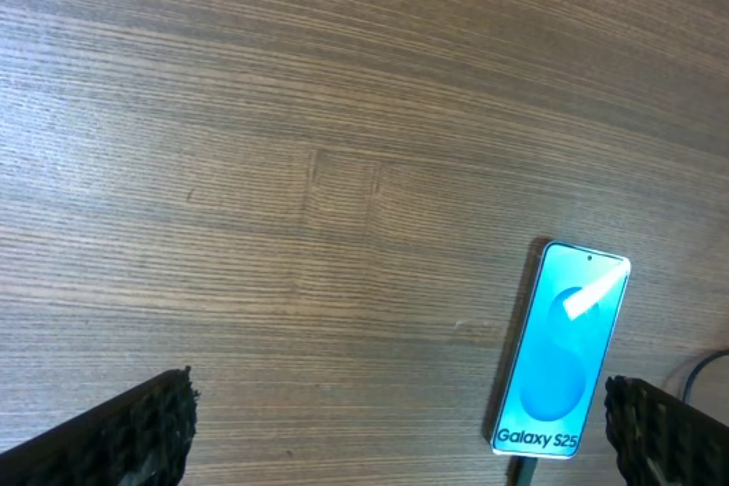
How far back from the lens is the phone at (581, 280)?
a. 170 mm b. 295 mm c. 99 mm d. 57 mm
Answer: b
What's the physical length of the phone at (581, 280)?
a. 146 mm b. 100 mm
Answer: a
